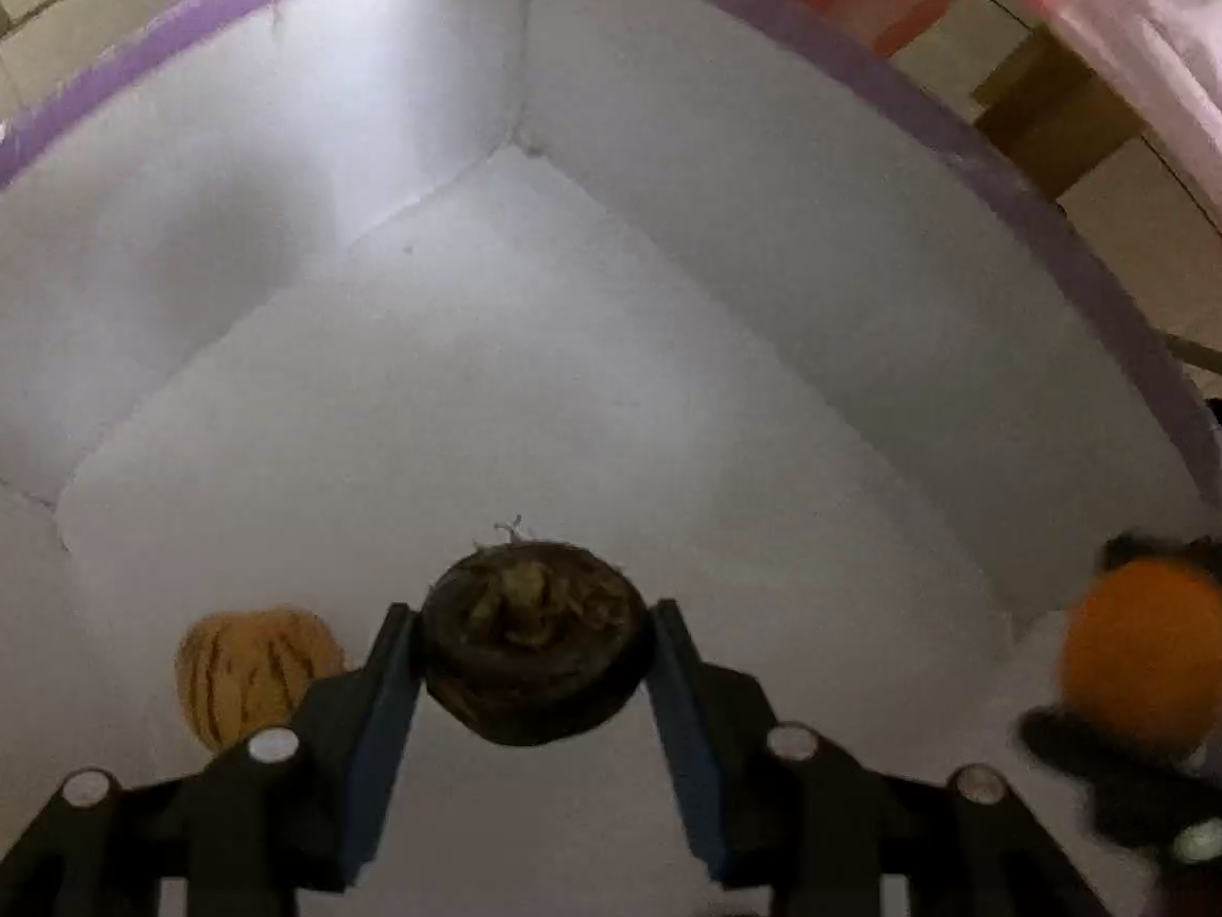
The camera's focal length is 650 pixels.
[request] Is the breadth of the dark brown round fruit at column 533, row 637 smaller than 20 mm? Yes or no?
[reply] no
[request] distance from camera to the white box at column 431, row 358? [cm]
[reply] 21.0 cm
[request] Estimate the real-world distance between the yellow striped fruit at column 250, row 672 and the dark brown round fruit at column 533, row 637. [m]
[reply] 0.073 m
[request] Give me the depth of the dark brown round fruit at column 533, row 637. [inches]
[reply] 4.2 in
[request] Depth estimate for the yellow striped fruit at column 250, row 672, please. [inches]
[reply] 5.3 in
